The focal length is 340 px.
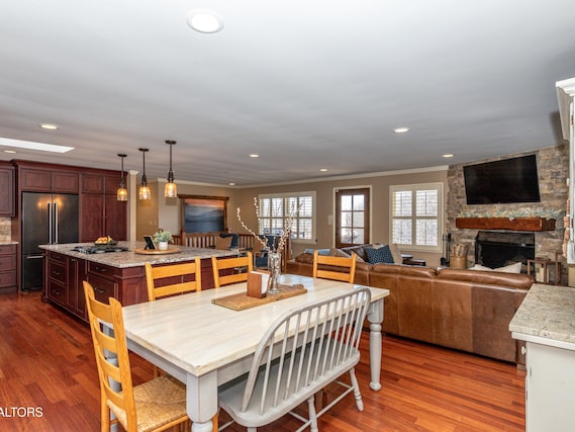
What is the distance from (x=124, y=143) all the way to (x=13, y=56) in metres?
2.35

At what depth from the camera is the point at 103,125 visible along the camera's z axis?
3.51 metres

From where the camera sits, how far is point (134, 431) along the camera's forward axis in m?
1.38

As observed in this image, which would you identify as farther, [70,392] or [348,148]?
[348,148]

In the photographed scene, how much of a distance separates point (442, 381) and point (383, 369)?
0.45 metres

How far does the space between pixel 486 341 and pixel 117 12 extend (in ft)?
12.1

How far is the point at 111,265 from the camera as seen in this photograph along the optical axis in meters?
3.47

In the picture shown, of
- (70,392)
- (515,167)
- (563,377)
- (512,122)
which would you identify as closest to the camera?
(563,377)

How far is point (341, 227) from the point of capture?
8438 mm

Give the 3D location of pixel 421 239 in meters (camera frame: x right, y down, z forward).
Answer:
(2.72, 0.47, 7.06)

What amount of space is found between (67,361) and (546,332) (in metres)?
3.54

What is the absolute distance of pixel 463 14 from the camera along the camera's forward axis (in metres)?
1.67

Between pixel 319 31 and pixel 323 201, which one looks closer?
pixel 319 31

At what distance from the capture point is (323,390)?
8.25 feet

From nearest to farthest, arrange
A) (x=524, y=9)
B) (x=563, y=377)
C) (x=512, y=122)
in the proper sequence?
1. (x=563, y=377)
2. (x=524, y=9)
3. (x=512, y=122)

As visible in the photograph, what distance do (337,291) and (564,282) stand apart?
466 centimetres

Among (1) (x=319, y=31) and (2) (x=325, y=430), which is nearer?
(1) (x=319, y=31)

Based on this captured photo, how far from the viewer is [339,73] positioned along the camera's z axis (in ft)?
7.63

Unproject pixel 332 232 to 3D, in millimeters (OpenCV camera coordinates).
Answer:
(1117, 401, 8541)

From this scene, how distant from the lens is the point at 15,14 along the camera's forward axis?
1583 mm

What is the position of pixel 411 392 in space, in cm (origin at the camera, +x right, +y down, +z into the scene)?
(93, 132, 262)

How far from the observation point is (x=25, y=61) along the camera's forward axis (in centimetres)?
206

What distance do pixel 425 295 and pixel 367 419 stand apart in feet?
5.09
